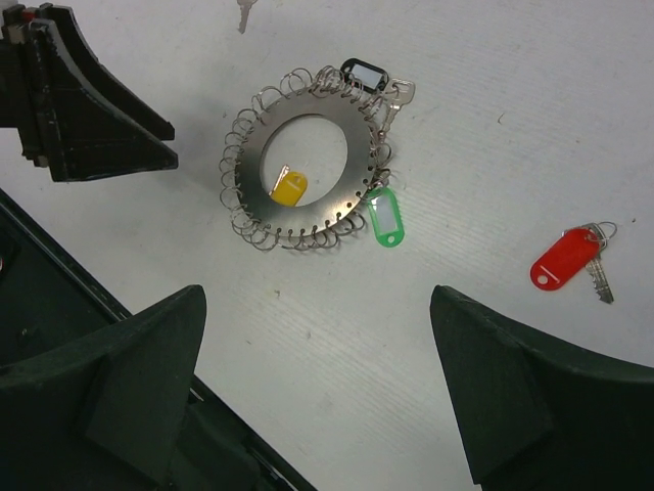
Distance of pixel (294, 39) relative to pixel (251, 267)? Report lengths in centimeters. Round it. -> 22 cm.
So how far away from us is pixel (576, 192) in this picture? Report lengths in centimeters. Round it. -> 27 cm.
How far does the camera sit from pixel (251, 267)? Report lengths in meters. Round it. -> 0.36 m.
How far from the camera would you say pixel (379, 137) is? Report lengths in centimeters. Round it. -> 33 cm.
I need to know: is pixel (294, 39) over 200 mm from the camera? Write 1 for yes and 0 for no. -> 1
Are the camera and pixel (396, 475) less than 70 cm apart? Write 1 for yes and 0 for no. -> 1
